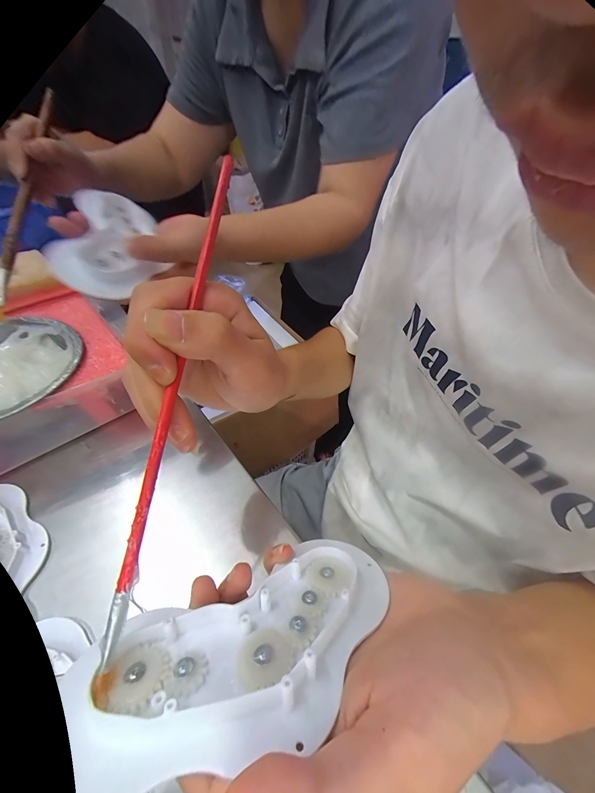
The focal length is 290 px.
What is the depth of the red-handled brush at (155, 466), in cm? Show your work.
Edges: (232, 157), (96, 706)
True size across the line of sight ≈ 26.0 cm
Size in the image = sqrt((232 - 96)^2 + (706 - 157)^2) = 566 px
Depth = focal length * true size / size in the image = 290 * 26.0 / 566 = 13.3 cm
